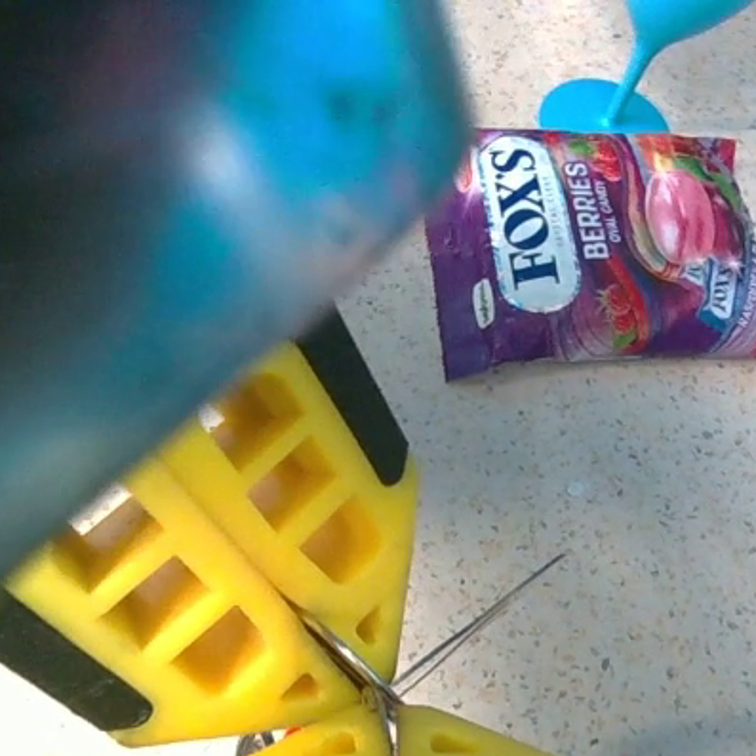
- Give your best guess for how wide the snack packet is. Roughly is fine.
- Something like 6 in.
